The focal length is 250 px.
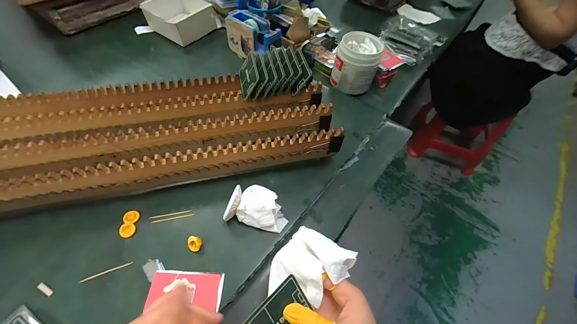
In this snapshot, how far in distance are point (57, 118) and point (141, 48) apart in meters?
0.311

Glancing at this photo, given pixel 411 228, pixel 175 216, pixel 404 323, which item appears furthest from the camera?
pixel 411 228

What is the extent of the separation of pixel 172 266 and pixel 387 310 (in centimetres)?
96.5

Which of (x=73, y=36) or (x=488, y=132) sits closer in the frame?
(x=73, y=36)

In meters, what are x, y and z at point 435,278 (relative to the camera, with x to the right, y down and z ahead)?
(0.620, 0.494, 1.048)

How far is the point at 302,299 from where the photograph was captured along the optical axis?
26.1 centimetres

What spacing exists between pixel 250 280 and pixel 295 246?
0.383 feet

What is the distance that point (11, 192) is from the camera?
31.4 cm

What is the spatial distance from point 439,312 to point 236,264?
40.88 inches

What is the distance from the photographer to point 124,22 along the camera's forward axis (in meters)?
0.654

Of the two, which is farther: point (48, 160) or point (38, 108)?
point (38, 108)

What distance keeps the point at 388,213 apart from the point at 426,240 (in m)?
0.193

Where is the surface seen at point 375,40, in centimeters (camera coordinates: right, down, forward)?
(18.8, -26.4, 53.7)

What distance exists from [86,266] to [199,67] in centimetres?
43.1

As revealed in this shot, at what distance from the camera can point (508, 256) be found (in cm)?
108.8

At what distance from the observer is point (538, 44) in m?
0.818

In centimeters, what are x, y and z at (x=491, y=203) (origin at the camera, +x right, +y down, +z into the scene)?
(97.9, 20.2, 119.4)

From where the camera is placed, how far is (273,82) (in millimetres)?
400

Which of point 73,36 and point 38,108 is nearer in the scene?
point 38,108

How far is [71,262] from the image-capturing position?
325 millimetres

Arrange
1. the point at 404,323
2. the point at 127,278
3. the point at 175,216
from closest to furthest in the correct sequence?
the point at 127,278 < the point at 175,216 < the point at 404,323

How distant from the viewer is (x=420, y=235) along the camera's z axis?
45.07 inches

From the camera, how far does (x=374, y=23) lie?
819 mm
